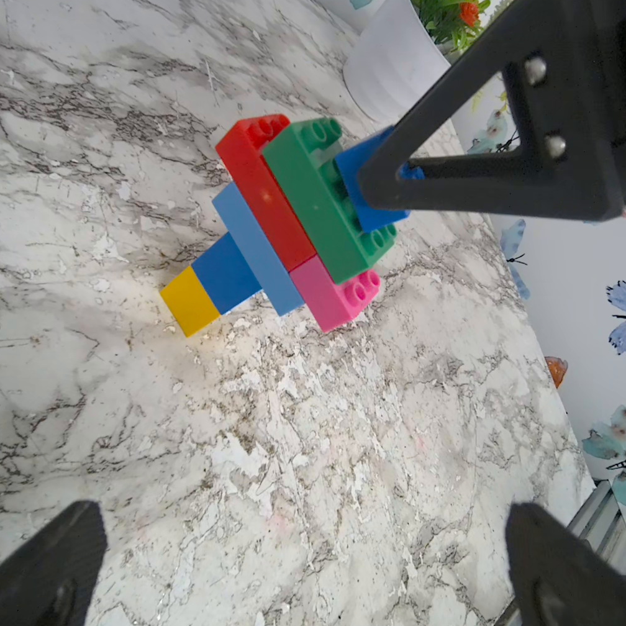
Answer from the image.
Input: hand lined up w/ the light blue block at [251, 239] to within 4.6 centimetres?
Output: yes
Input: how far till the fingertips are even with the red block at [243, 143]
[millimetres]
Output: 105 millimetres
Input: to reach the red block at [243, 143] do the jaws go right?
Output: no
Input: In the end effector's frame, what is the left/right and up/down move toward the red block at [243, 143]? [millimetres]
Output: left 22 millimetres and up 60 millimetres
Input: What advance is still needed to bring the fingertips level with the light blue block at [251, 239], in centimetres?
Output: 10.6 centimetres
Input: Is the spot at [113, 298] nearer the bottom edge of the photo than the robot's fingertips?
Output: no
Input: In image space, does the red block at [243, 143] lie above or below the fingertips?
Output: above
